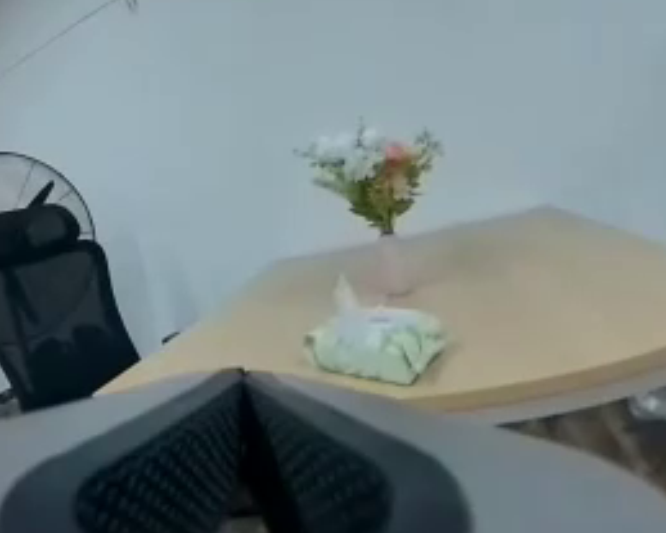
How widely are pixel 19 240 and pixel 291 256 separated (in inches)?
37.12

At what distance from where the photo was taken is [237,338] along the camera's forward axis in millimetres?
748

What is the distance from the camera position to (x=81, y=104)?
1.50 metres

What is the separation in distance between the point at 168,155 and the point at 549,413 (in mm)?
1538

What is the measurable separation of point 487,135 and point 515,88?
0.614ft

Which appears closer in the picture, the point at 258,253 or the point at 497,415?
the point at 497,415

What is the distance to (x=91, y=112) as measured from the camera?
150.5 centimetres

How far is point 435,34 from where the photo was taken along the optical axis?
3.922 ft

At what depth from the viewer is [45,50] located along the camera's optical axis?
1.47m

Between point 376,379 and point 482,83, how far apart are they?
112.8cm

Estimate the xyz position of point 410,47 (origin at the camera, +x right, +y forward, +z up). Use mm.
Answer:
(295, 1221, 744)

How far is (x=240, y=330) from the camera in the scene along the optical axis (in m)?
0.79

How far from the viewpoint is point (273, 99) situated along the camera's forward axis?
1.35 metres

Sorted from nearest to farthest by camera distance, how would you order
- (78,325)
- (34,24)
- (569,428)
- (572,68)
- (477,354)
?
(477,354) → (78,325) → (572,68) → (569,428) → (34,24)

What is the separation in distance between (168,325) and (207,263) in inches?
15.11

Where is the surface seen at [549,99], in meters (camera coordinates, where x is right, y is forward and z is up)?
(0.752, 1.185, 0.527)

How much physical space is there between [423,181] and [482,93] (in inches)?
14.27

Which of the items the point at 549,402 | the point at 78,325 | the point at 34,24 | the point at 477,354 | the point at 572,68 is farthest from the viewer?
the point at 34,24

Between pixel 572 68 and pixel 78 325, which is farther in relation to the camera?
pixel 572 68

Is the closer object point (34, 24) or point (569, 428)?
point (569, 428)

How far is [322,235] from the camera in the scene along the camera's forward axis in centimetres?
144.3

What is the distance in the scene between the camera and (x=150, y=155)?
149.9 centimetres

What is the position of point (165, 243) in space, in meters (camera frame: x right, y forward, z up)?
(-0.722, 1.584, 0.085)
